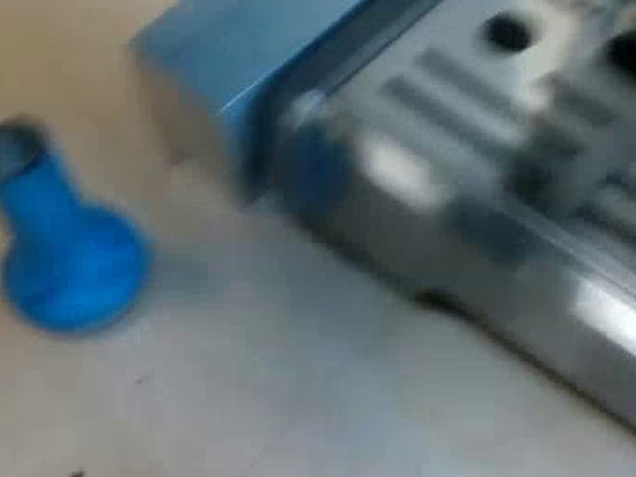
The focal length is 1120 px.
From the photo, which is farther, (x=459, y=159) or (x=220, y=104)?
(x=220, y=104)

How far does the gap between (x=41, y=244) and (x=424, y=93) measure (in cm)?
13.3

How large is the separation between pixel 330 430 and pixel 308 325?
4.2cm

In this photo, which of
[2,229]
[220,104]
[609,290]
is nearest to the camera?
[609,290]

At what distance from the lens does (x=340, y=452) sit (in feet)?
1.183

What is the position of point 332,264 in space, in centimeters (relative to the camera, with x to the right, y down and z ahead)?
(0.5, 0.9, 40.5)

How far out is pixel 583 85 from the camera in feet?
1.196

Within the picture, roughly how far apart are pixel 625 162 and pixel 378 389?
0.356ft

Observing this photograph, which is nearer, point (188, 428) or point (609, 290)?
point (609, 290)

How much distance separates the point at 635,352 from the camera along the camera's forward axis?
313mm

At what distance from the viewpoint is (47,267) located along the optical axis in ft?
1.234

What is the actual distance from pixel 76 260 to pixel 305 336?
3.14 inches

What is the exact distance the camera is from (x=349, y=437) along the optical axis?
0.363 meters

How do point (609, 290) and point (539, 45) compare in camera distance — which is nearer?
point (609, 290)

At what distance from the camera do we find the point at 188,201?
16.91 inches

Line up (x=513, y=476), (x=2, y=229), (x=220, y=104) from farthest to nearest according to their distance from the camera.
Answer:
(x=2, y=229) → (x=220, y=104) → (x=513, y=476)

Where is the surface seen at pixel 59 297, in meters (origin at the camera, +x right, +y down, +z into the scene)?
(-0.086, 0.020, 0.382)

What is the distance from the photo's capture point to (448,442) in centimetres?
35.8

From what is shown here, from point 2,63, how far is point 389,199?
0.671ft

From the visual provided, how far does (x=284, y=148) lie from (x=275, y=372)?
3.02 inches

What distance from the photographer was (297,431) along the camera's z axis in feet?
1.203

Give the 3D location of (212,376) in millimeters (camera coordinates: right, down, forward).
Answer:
(-36, 47, 383)

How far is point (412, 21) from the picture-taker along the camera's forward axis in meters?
0.394
